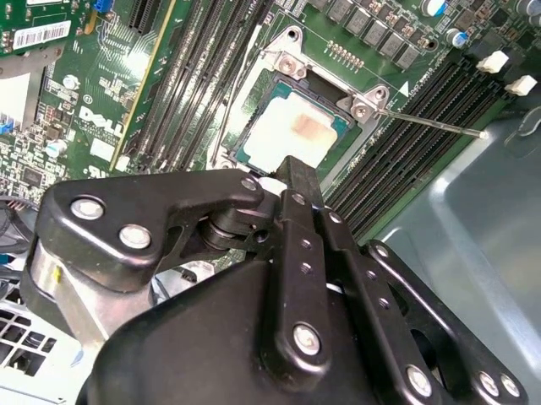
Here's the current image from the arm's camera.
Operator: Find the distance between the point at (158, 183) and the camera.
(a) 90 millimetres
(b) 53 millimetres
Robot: (a) 90 millimetres
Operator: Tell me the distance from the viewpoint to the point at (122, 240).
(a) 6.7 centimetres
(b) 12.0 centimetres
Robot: (a) 6.7 centimetres
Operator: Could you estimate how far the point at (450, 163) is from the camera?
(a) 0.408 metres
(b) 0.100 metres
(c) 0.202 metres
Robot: (c) 0.202 metres
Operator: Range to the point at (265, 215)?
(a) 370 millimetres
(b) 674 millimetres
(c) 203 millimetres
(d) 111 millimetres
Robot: (d) 111 millimetres
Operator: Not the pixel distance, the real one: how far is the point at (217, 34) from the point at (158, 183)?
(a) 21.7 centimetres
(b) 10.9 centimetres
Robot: (b) 10.9 centimetres
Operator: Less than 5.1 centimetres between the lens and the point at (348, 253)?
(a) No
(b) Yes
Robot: (a) No
